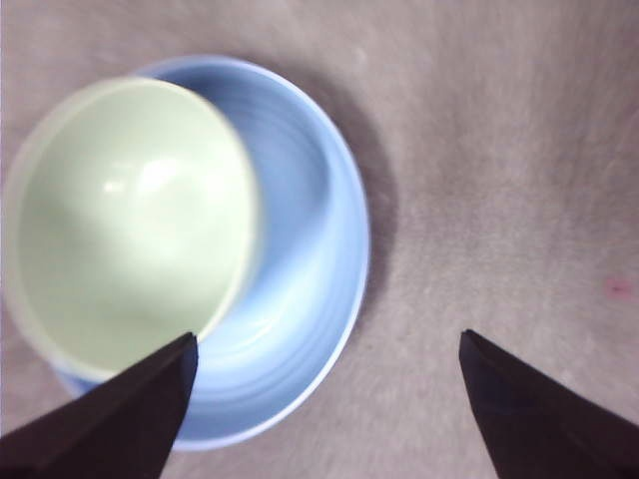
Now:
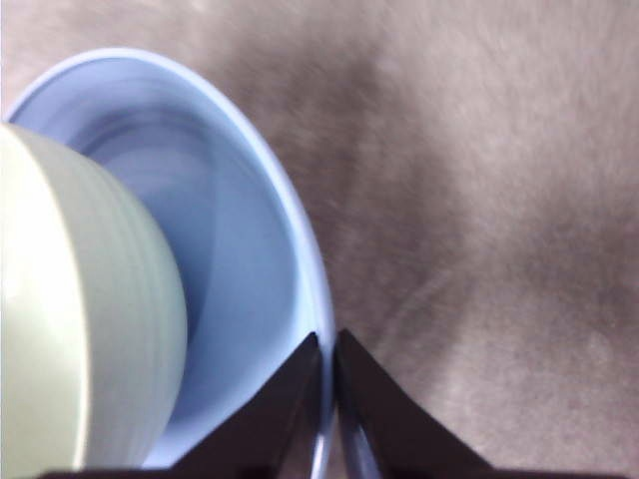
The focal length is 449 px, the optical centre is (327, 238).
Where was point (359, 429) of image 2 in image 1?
on the gripper
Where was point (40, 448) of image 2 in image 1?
out of view
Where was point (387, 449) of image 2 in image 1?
on the gripper
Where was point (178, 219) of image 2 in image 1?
out of view
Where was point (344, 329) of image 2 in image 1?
on the gripper
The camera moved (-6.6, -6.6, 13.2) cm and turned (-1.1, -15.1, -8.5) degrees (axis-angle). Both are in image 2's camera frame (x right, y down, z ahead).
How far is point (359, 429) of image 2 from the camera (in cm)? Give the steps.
In image 1: it moves with the camera, so can't triangulate
Depth by eye ≈ 8.6 cm
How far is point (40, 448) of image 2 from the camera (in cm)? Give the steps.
In image 1: out of view, so can't triangulate
Depth by eye ≈ 16.2 cm
